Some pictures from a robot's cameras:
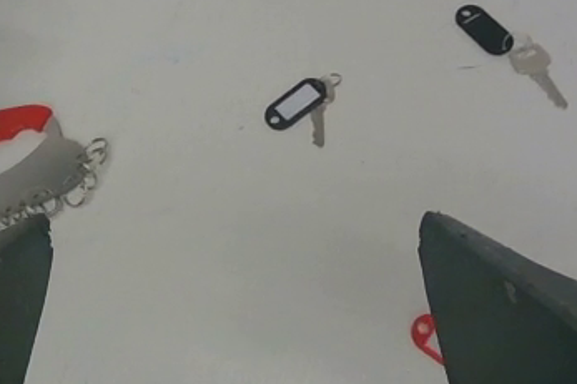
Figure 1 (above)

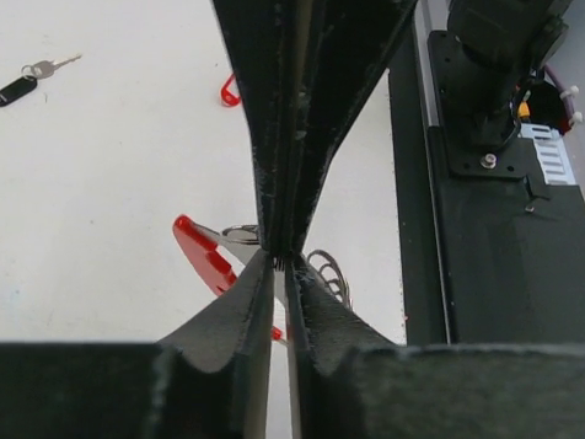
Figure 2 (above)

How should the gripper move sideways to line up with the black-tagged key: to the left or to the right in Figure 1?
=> right
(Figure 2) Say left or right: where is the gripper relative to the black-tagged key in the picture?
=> right
